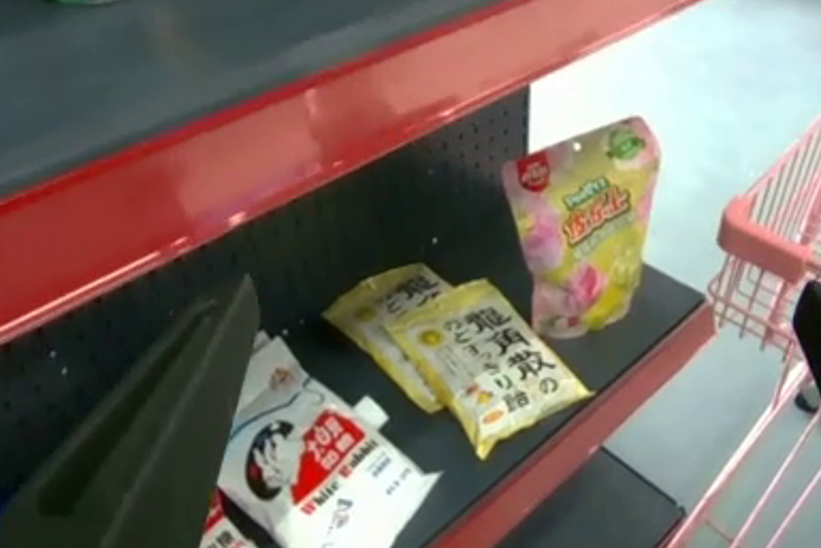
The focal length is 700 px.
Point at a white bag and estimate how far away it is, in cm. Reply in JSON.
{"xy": [320, 480], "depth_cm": 57.3}
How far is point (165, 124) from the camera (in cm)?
24.9
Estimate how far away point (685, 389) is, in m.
1.248
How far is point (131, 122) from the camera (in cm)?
24.9
